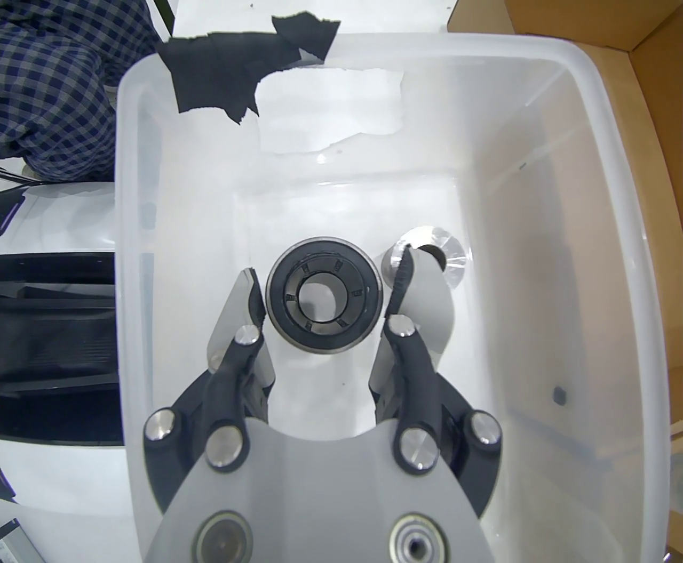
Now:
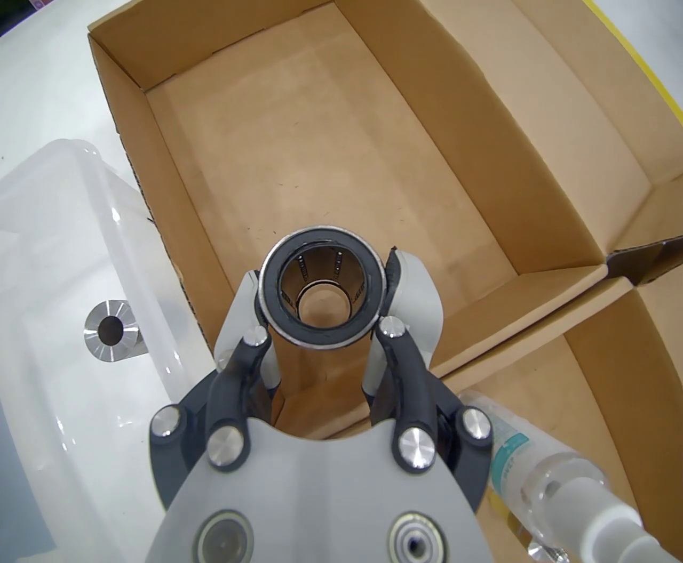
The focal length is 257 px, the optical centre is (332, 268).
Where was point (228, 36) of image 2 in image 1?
[549, 27]
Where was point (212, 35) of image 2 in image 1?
[542, 19]
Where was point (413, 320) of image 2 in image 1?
moved
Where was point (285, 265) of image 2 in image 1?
moved
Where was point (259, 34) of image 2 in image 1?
[567, 41]
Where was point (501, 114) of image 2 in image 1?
out of view
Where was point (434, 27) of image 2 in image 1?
out of view
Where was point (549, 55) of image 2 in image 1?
out of view
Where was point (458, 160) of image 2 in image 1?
out of view
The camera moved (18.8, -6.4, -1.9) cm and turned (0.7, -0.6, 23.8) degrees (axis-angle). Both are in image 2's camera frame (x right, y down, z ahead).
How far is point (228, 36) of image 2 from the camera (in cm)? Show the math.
In image 1: (549, 27)
Lens distortion: too large to triangulate
Depth ≈ 22.0 cm
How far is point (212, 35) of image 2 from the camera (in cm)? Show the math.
In image 1: (542, 19)
Lens distortion: too large to triangulate
Depth ≈ 21.3 cm
